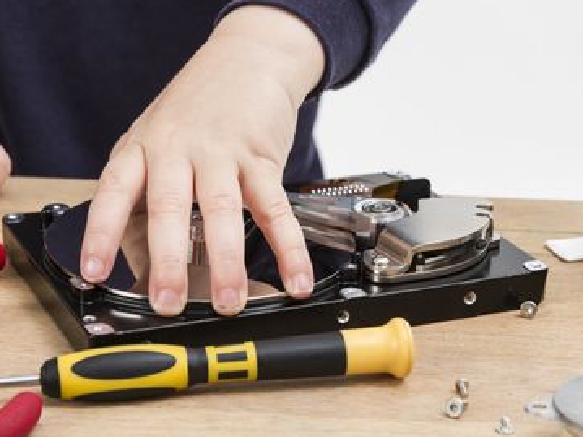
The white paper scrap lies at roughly 573 mm from the camera.
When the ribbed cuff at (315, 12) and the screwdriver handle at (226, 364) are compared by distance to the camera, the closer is the screwdriver handle.
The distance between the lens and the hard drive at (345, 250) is 526 mm.
